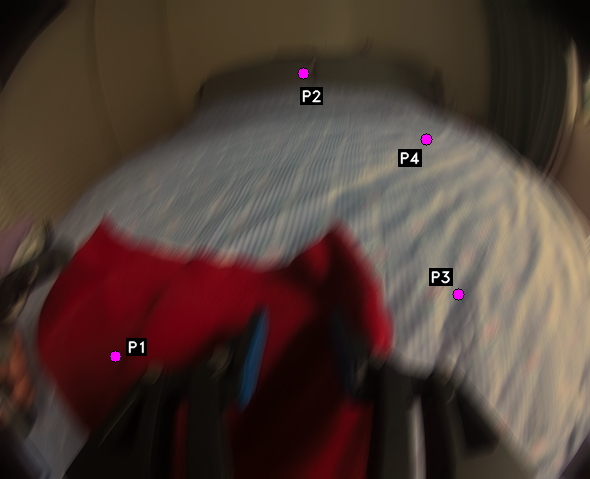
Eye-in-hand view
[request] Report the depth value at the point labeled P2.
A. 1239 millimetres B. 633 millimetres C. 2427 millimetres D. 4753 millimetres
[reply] A. 1239 millimetres
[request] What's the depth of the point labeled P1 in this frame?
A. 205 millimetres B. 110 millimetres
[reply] B. 110 millimetres
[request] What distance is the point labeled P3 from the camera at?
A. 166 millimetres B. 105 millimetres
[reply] A. 166 millimetres
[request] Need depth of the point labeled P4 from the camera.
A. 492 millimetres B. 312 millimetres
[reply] A. 492 millimetres
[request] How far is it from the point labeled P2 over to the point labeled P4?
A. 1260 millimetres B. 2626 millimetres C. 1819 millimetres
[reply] A. 1260 millimetres
